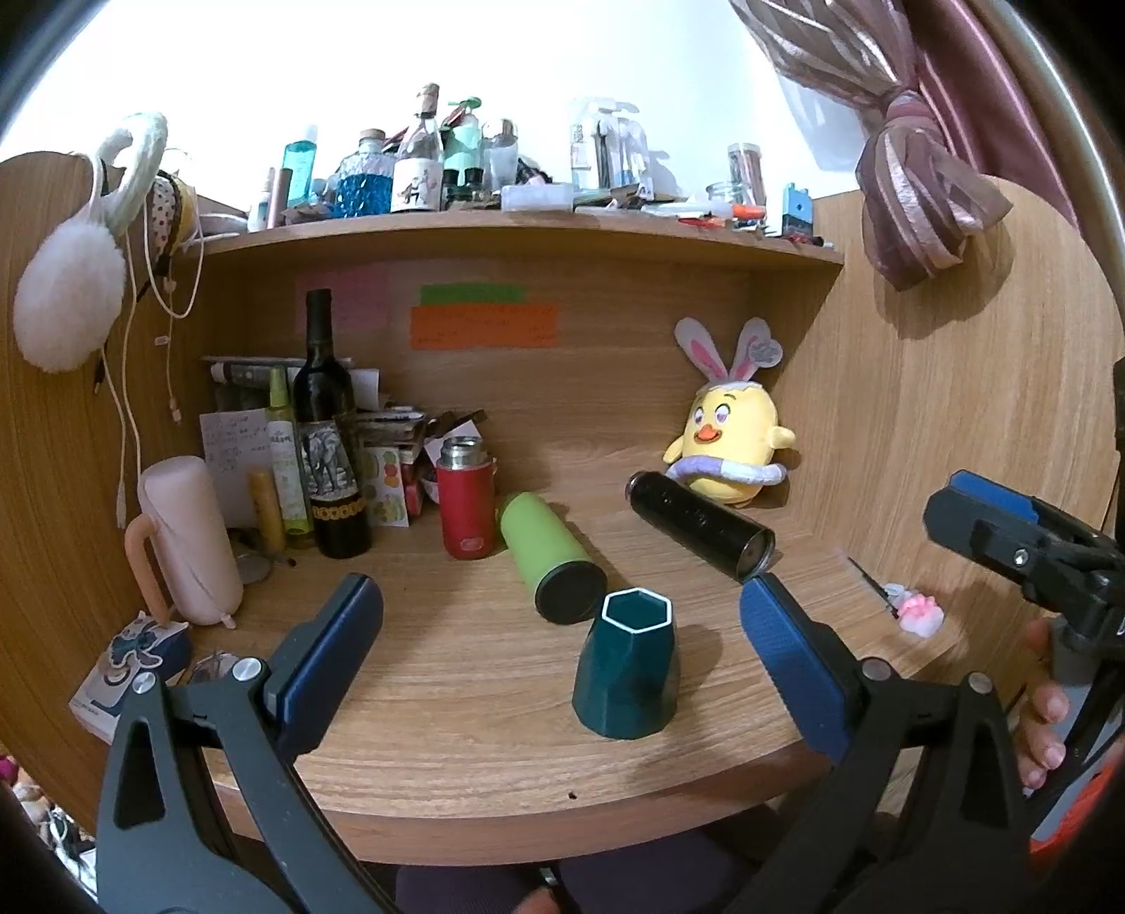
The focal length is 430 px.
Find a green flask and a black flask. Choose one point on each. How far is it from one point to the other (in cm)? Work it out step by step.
Green flask: pixel (553, 559), depth ≈ 35.6 cm
Black flask: pixel (699, 524), depth ≈ 44.7 cm
Difference in the image plane ≈ 15.7 cm
Depth difference = 44.7 - 35.6 = 9.1 cm
Straight-line distance = √(difference in the image plane² + depth difference²) = √(15.7² + 9.1²) = 18.1 cm
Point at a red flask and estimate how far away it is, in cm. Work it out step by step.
Location: (463, 499)
Edge pixels: (462, 435), (473, 560)
Size in the image = √((473 - 462)² + (560 - 435)²) = 125 px
Physical size ≈ 13.6 cm
Distance from the camera = focal length · physical size / size in the image = 430 · 13.6 / 125 = 46.8 cm
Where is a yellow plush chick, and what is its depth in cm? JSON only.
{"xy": [731, 443], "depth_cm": 54.4}
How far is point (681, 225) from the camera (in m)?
0.38
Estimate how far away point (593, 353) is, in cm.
62.4
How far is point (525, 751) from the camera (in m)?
0.23
